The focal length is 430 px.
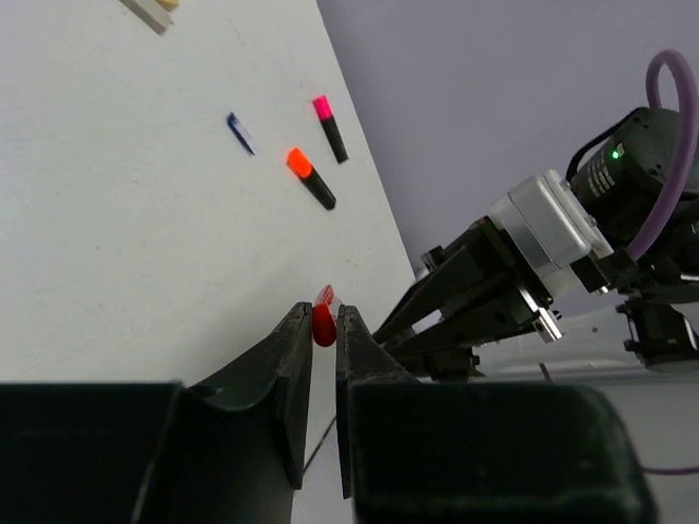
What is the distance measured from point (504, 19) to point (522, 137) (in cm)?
19.4

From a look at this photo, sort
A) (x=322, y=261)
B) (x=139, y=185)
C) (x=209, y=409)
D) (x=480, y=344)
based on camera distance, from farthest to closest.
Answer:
1. (x=322, y=261)
2. (x=139, y=185)
3. (x=480, y=344)
4. (x=209, y=409)

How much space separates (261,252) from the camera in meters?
0.484

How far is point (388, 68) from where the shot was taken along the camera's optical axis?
78.9 cm

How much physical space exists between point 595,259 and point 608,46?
650 mm

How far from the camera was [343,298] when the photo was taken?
61.8 centimetres

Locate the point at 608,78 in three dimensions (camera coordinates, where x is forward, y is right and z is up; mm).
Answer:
(673, 425, 299)

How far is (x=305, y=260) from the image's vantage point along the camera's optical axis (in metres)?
0.555

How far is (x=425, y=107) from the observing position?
0.794 metres

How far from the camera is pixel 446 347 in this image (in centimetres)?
27.0

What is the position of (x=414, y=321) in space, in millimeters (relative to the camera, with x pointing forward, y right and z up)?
(277, 47, -36)

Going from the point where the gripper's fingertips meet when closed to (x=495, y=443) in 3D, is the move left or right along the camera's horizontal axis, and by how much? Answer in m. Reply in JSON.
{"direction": "right", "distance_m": 0.017}

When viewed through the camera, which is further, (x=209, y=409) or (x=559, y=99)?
(x=559, y=99)

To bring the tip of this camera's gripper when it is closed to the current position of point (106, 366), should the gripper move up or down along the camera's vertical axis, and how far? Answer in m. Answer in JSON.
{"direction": "down", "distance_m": 0.056}

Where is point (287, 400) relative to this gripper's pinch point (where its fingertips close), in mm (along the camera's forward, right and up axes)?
(-77, -4, -6)

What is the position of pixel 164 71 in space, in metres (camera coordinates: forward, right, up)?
(0.410, -0.171, 0.188)

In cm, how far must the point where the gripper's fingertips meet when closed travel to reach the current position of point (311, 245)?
43.0

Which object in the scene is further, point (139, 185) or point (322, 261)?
point (322, 261)

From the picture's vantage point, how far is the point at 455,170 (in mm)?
823

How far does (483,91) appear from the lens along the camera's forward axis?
2.455 ft

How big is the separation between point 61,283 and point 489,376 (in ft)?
1.785

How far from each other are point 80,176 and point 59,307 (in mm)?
100

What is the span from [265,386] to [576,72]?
2.621ft

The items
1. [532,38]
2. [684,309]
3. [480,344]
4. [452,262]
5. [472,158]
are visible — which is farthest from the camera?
[472,158]

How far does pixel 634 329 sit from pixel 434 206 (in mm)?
442

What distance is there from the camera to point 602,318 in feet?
1.720
